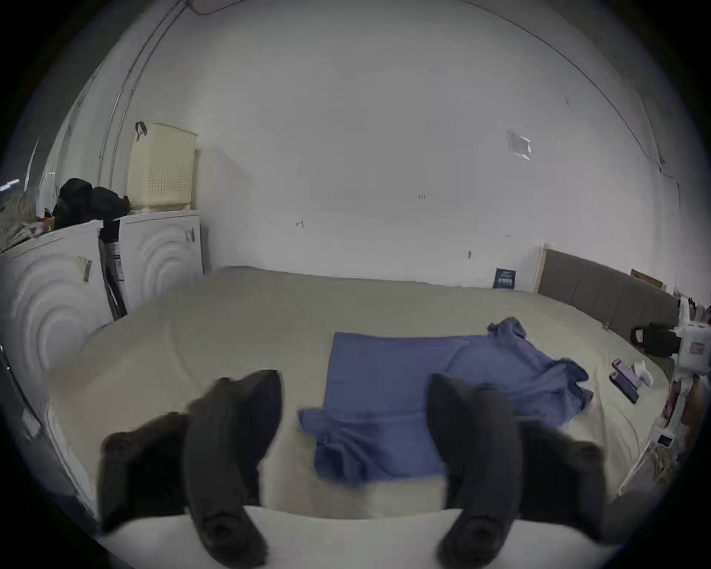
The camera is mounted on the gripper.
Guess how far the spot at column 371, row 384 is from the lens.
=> The spot at column 371, row 384 is at a depth of 35.6 centimeters.
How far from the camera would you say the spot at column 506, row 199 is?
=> From the viewpoint of this photo, the spot at column 506, row 199 is 99.8 centimeters away.
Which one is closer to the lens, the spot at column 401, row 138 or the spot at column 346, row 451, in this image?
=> Of the spot at column 401, row 138 and the spot at column 346, row 451, the shallower in depth is the spot at column 346, row 451.
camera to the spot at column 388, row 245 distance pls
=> The z-distance from the camera to the spot at column 388, row 245 is 109.6 centimeters.
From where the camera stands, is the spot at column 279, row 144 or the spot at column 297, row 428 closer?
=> Between the spot at column 297, row 428 and the spot at column 279, row 144, the nearer to the camera turns out to be the spot at column 297, row 428.
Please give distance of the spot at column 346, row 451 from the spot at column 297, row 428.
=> Going straight from the spot at column 346, row 451 to the spot at column 297, row 428 covers 7.9 centimeters.
